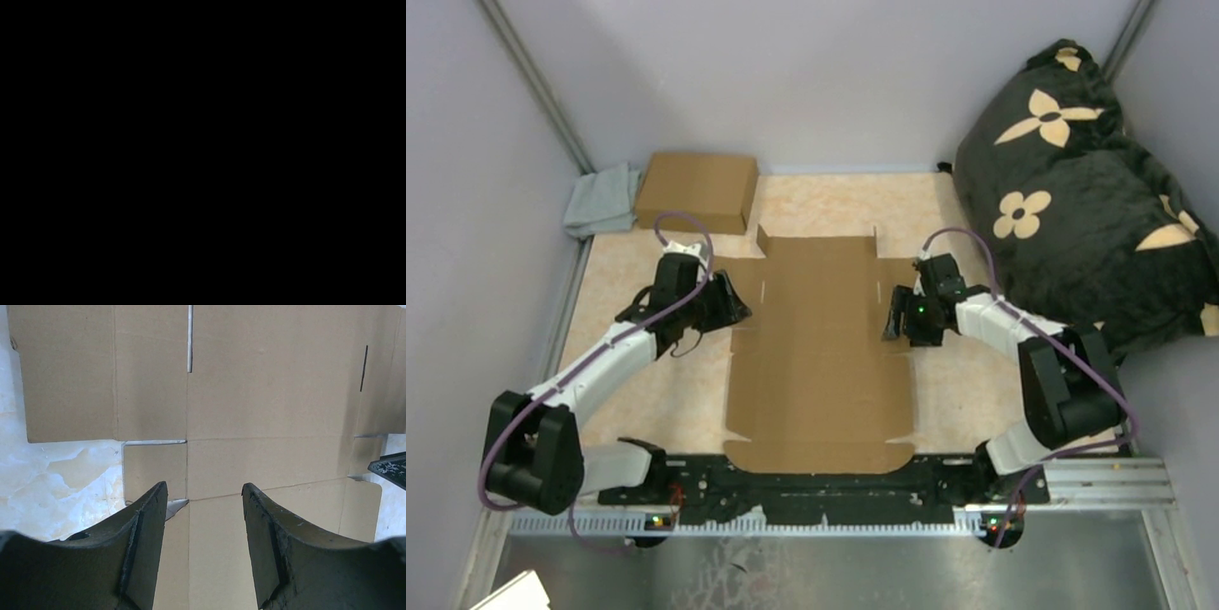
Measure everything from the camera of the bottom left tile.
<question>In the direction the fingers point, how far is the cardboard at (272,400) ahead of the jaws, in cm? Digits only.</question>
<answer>14.3</answer>
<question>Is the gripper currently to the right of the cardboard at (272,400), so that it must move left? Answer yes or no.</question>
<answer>No</answer>
